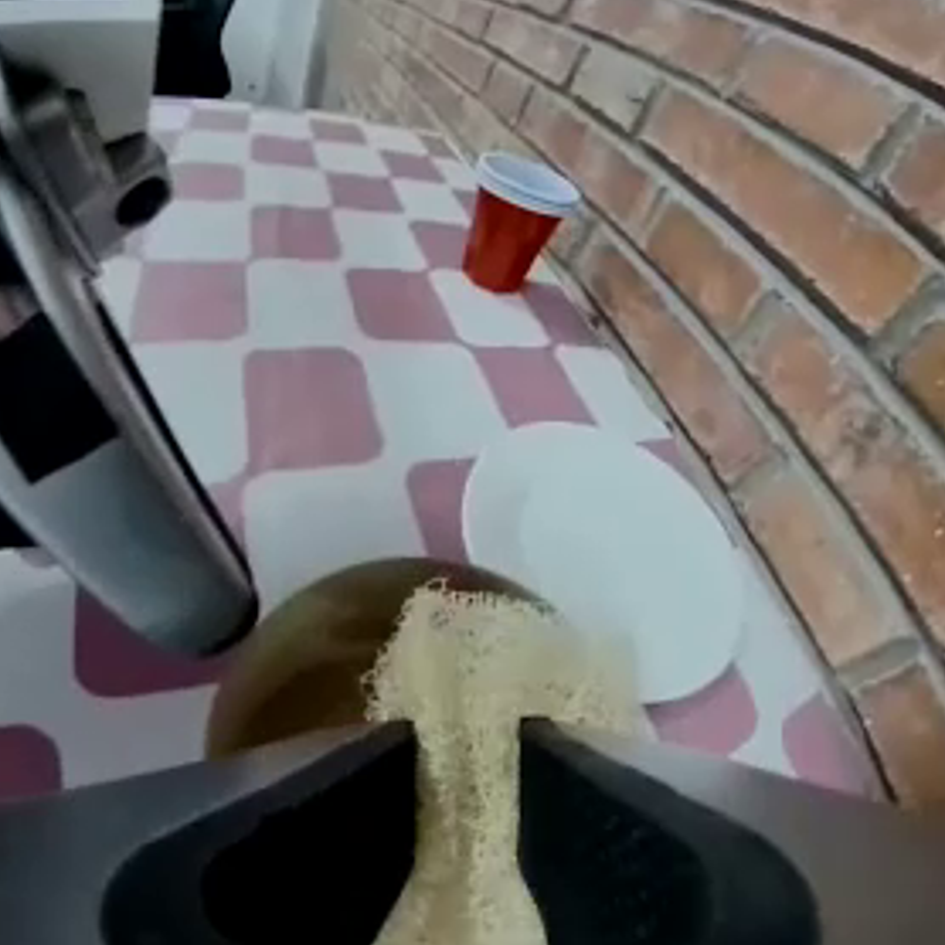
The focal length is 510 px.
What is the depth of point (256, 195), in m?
0.392
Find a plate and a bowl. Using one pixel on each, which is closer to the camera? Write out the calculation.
Plate: at (610, 548), depth ≈ 25.6 cm
Bowl: at (294, 633), depth ≈ 14.6 cm
Compare the depths: 14.6 < 25.6
Answer: bowl
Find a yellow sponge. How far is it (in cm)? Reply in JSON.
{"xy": [464, 732], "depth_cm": 11.3}
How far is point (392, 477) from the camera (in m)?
0.247
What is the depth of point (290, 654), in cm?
14.4
